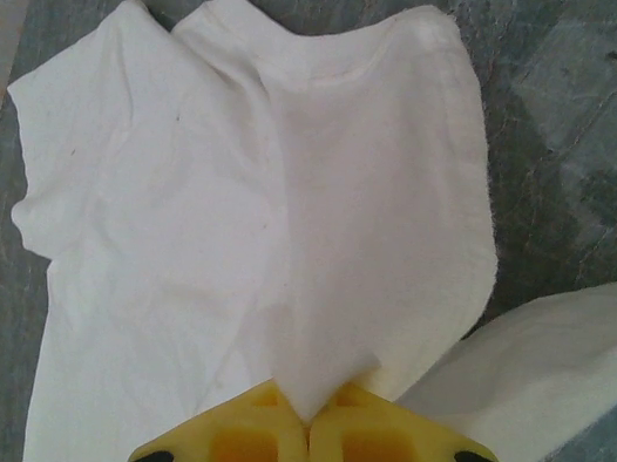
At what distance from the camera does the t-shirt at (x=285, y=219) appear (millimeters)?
Around 258 millimeters.
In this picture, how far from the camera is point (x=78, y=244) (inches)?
Its depth is about 14.8 inches.
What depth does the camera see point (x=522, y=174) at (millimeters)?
207 millimeters from the camera.
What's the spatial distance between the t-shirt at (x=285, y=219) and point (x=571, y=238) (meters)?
approx 0.142 meters
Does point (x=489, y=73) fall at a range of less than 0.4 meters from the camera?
Yes.
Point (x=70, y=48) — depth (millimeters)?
Its depth is about 389 millimeters.
